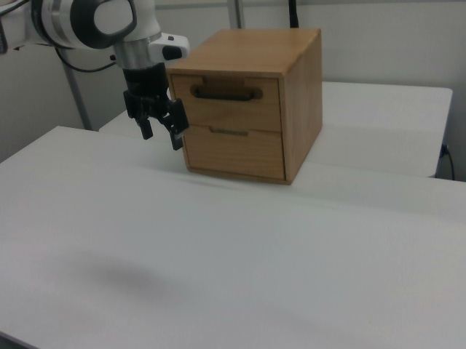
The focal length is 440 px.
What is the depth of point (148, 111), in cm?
84.2
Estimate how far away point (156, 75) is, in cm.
77.9
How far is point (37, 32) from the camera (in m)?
0.693
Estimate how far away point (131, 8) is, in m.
0.680
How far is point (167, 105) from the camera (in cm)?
78.6
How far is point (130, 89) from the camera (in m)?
0.794
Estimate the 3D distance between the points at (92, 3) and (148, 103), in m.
0.230
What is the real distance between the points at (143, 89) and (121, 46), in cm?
8.2
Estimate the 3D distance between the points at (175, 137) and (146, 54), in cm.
16.3
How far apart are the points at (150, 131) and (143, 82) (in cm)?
15.1
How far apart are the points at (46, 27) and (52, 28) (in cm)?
1.5
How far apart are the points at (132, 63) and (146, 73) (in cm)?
3.0
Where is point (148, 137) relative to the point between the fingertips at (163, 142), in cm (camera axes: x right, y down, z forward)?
-3.4, -1.2, 2.5
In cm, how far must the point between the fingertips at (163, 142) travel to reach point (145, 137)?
4.5
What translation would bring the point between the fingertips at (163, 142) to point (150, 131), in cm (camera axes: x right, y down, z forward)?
-3.1, -2.6, 2.3
